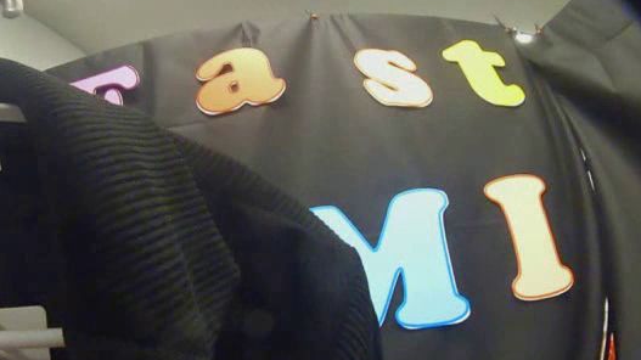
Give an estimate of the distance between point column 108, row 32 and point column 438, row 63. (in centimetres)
226.3 centimetres.
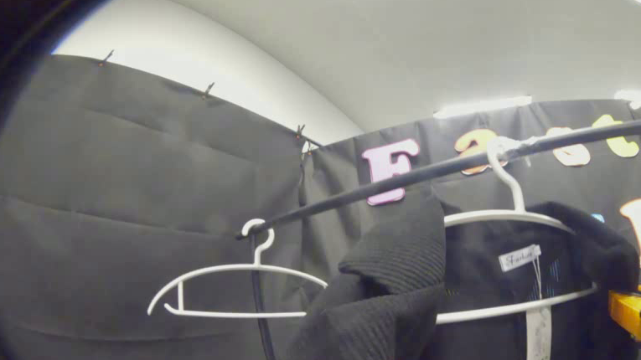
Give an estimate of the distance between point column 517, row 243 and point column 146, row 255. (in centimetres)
95.0 centimetres.
